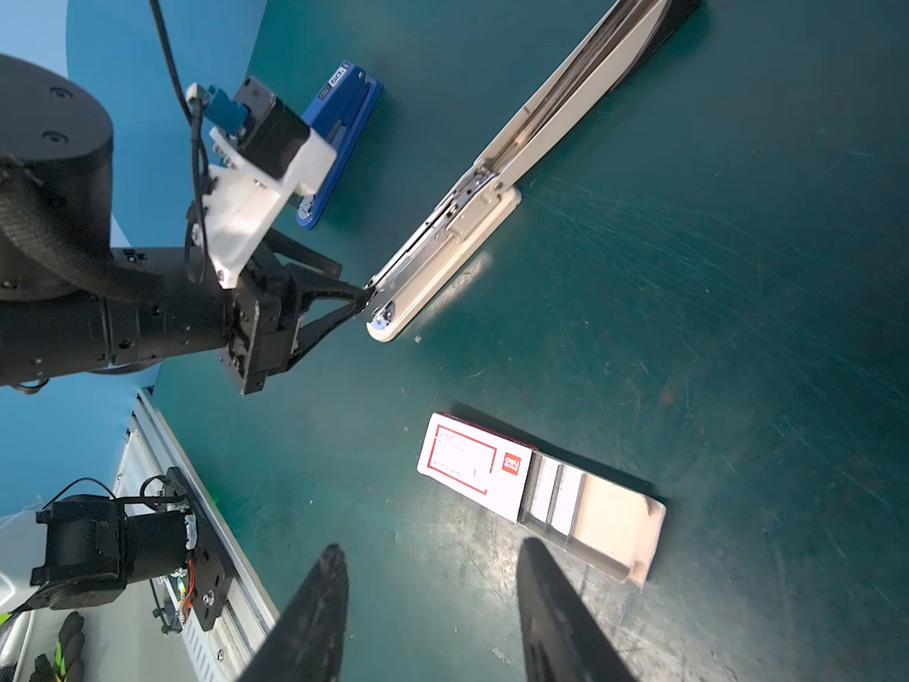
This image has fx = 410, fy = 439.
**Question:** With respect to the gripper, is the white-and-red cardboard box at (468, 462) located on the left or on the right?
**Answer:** right

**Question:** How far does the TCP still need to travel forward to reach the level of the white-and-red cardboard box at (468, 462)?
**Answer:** about 12.4 centimetres

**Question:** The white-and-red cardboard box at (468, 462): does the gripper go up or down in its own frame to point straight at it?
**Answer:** down

